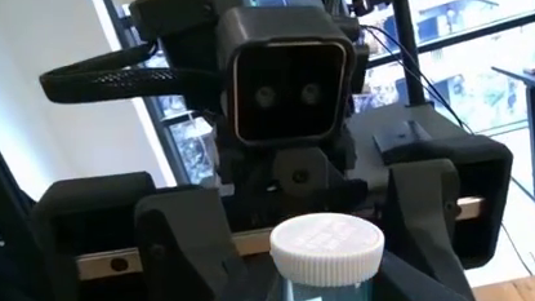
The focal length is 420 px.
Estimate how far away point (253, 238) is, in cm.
14.8
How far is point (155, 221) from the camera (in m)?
0.13
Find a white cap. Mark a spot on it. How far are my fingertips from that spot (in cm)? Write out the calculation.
Where the fingertips would meet: at (327, 267), depth ≈ 10.9 cm
White cap: at (326, 244), depth ≈ 9.5 cm
Ahead = object depth - fingertip depth = 9.5 - 10.9 = -1.4 cm
Right of the fingertips ≈ -0.2 cm
Down from the fingertips ≈ -0.8 cm
Straight-line distance = sqrt(ahead^2 + right^2 + down^2) = sqrt((-1.4)^2 + (-0.2)^2 + (-0.8)^2) = 1.6 cm
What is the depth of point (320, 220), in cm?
10.7
